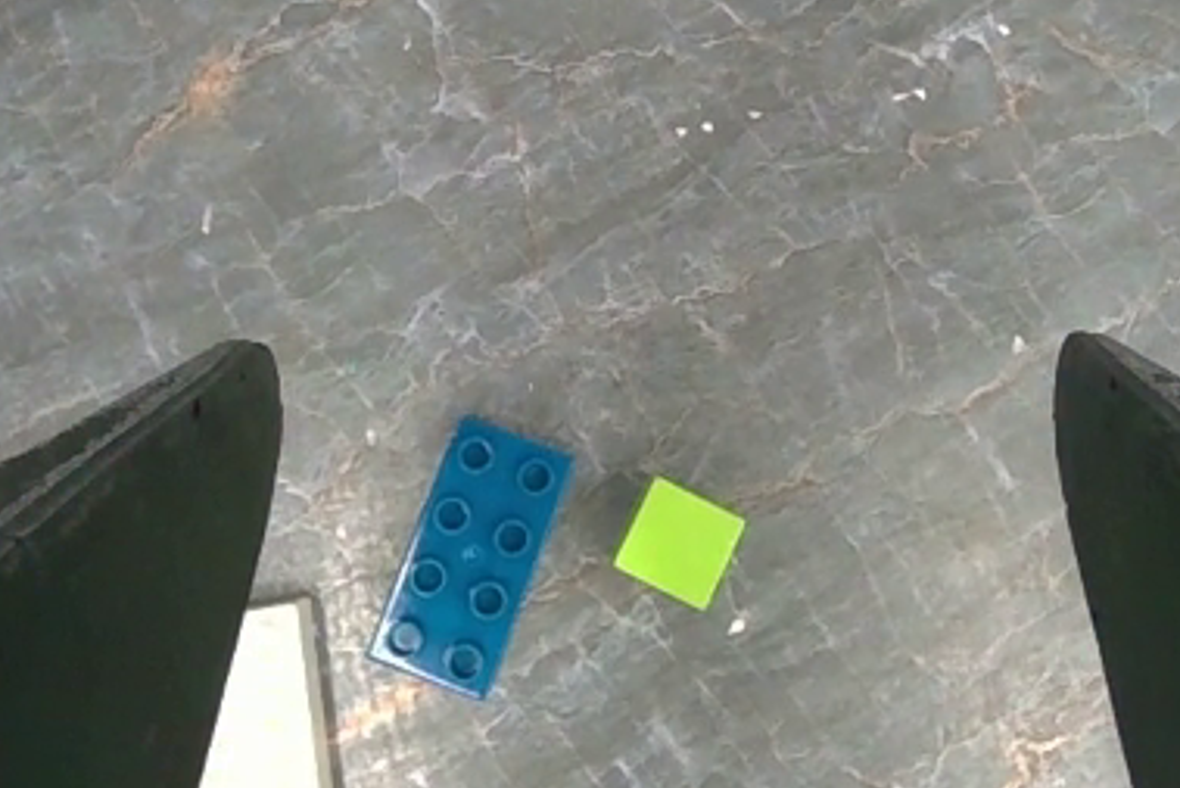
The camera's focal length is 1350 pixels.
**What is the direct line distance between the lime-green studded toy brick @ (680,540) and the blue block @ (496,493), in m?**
Around 0.049 meters.

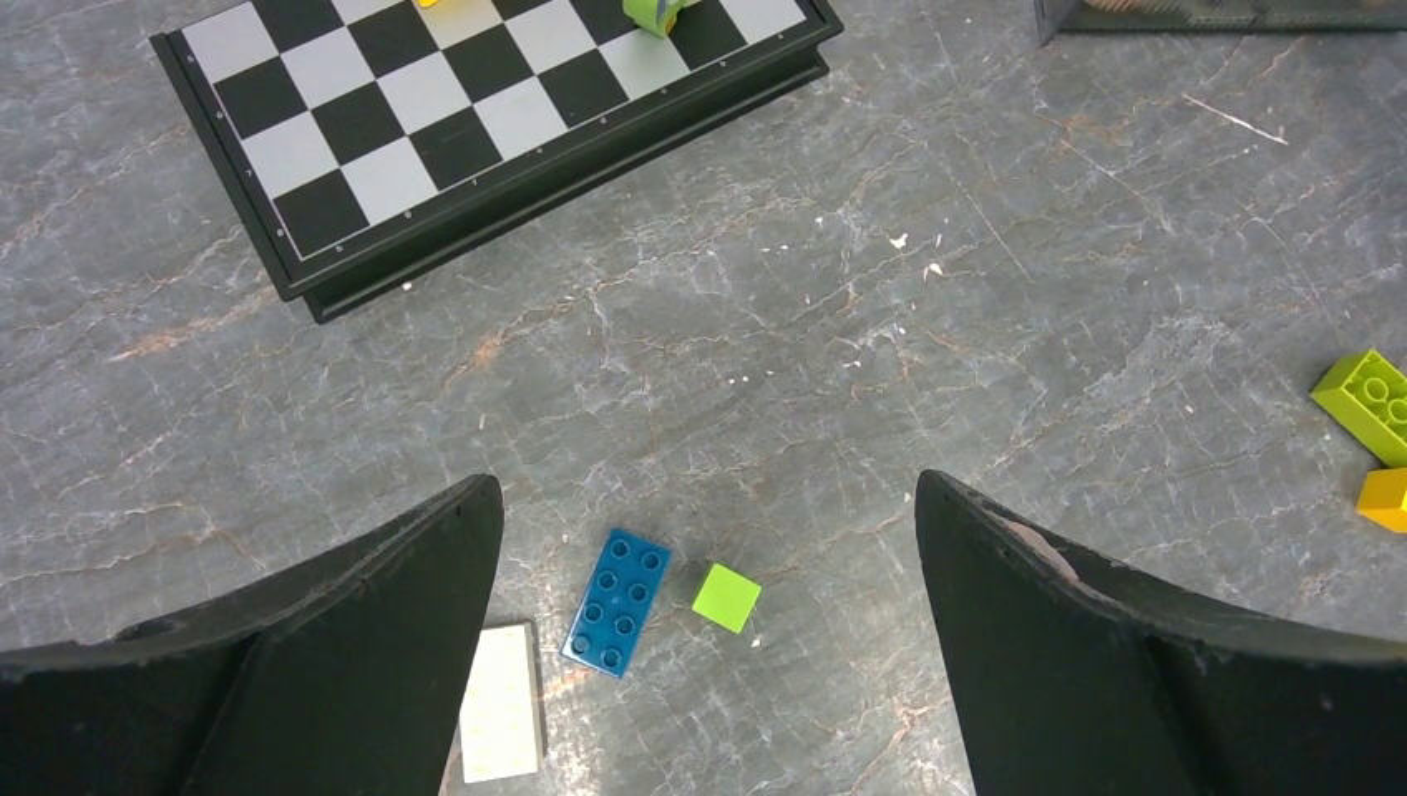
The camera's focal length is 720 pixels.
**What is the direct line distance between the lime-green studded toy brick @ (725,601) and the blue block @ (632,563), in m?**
Around 0.049 meters.

